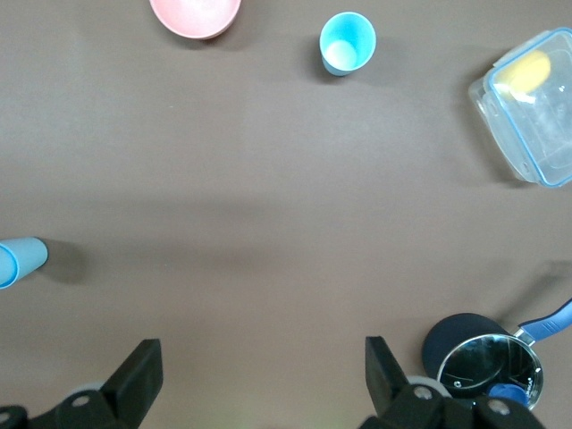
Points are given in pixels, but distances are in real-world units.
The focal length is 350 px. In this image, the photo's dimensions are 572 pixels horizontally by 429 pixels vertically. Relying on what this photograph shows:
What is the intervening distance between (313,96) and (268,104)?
75mm

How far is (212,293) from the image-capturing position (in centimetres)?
62.9

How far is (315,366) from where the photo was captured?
648 mm

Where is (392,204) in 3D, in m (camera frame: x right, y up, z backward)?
(0.179, 0.020, -0.593)

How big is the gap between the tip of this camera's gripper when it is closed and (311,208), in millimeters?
444

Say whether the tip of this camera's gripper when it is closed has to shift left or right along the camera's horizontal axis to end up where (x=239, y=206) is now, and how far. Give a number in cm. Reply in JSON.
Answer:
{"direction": "left", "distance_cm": 7.3}

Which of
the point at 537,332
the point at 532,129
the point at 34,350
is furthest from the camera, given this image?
the point at 34,350

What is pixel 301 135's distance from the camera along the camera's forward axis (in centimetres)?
57.9

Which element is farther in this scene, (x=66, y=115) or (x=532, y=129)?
(x=66, y=115)

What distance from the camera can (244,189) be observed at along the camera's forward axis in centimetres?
59.6

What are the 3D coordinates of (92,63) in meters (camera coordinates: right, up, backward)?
(-0.326, 0.253, -0.570)

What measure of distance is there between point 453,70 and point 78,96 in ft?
2.045

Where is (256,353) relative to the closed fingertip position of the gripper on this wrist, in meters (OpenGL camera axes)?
(-0.048, -0.198, -0.483)

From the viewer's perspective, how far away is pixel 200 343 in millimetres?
646

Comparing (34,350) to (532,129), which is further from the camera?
(34,350)

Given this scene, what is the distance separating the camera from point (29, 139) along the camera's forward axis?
59.3 centimetres

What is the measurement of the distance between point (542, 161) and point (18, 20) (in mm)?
865

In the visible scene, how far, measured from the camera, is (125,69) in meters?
0.569

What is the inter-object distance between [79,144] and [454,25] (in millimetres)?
650

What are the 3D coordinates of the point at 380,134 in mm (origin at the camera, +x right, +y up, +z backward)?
(153, 136, -575)

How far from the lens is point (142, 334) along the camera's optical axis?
2.120ft

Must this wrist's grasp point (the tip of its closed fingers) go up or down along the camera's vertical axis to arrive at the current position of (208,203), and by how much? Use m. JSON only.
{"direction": "up", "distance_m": 0.082}

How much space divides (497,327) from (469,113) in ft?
1.210

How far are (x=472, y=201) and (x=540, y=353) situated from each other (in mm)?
317

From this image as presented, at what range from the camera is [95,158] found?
1.952ft

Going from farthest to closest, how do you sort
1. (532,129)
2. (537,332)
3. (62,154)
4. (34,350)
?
1. (34,350)
2. (62,154)
3. (537,332)
4. (532,129)

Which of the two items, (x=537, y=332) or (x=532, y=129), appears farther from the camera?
(x=537, y=332)
